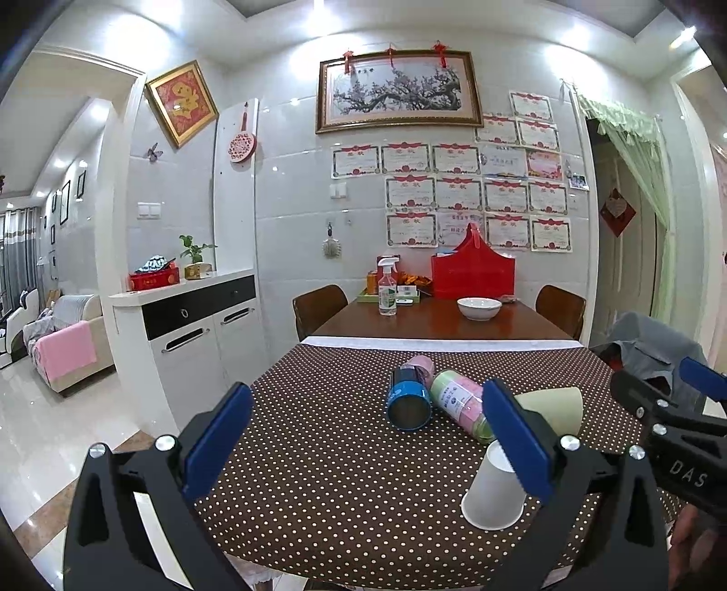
Determine whether the cup located at x=493, y=493 or the surface at x=432, y=125 is closer to the camera.

The cup located at x=493, y=493, I think.

i need the depth for the surface at x=207, y=395
Answer in feet. Roughly is fine.

The camera is 4 feet from the surface at x=207, y=395.

Along the viewing direction, how far away is the surface at x=162, y=165? Answer in feet. Roughly is fine.

Looks like 4 feet.

What's the length of the vector from the surface at x=276, y=110 to the cup located at x=493, y=493? Answer in feet. Roughly is fine.

Looks like 7 feet.

Which is further off, the surface at x=314, y=165 or the surface at x=415, y=379?

The farther one is the surface at x=314, y=165.

how far away is the surface at x=276, y=110 from the camera in this shot
Answer in feet. Roughly is fine.

Close to 5 feet.

What is the Euclidean distance between the surface at x=415, y=379 and the surface at x=250, y=268? Answer in feet. Roughly is fine.

Roughly 5 feet in a straight line.

Are the camera and the surface at x=250, y=268 separated by more than 3 feet? True or false?

True.

